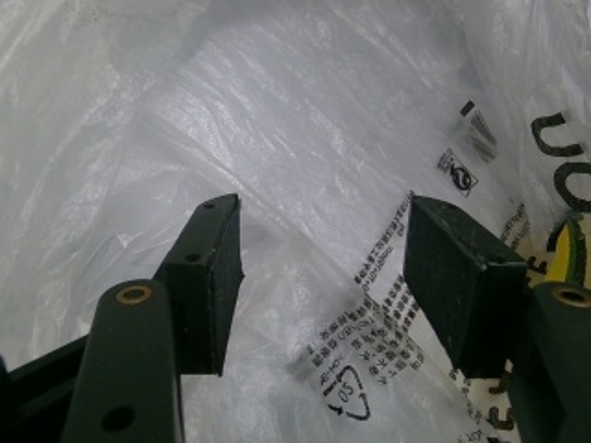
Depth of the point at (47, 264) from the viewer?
4 inches
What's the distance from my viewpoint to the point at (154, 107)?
5 inches
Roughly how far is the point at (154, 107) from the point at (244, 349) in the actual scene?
3 inches
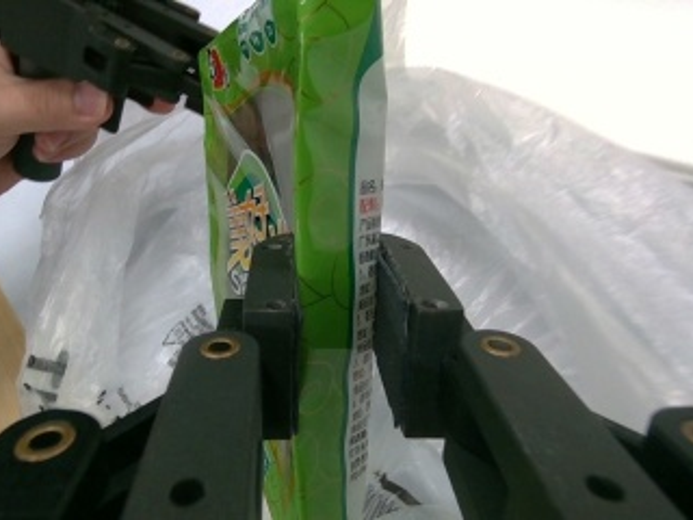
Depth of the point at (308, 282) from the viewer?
3 inches
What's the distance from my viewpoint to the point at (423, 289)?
3 inches
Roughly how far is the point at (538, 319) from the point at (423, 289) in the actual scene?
5 inches
